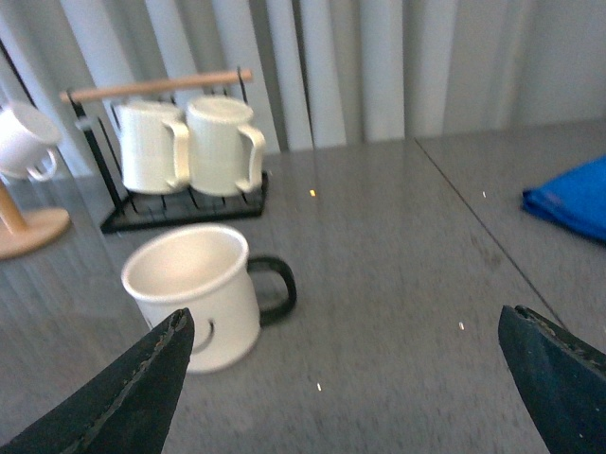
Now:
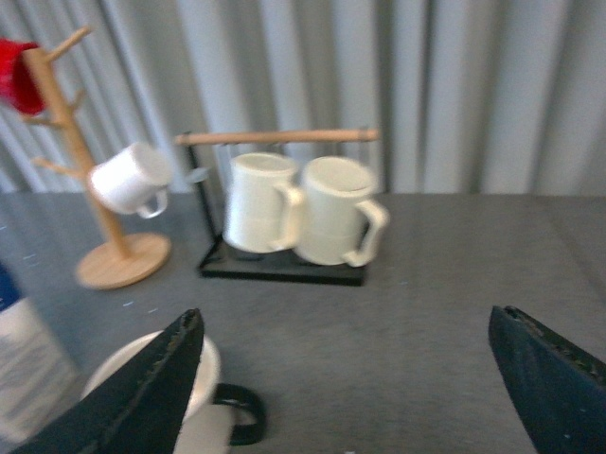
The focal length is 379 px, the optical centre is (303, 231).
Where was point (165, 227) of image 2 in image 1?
[64, 203]
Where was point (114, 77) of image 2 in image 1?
out of view
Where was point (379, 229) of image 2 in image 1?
[261, 150]
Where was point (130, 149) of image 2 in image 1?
[10, 109]
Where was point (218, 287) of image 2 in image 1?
[123, 239]
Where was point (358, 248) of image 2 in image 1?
[248, 173]
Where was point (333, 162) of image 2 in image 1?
[215, 97]
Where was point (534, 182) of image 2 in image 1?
[408, 126]
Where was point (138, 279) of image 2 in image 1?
[37, 246]
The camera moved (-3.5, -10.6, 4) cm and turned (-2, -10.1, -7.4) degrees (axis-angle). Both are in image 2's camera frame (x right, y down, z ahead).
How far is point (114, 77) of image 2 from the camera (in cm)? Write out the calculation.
Same point in image 1: out of view, so can't triangulate
Estimated depth ≈ 62.5 cm
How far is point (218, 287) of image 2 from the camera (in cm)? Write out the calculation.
Same point in image 1: (123, 239)
Lens distortion: small
With the camera's turn undone = (123, 239) rotated by (2, 10.1, 7.4) degrees = (200, 208)
Parallax in y = 208 - 287 = -79 px
Pixels from centre = 208 - 231 = -23 px
Depth = (focal length * move down - pixels from centre * move ahead) / parallax = (379 * (-10.6) - (-23) * 4) / (-79) = (-4017.4 - (-92)) / (-79) = -3925.4 / (-79) = 49.7 cm
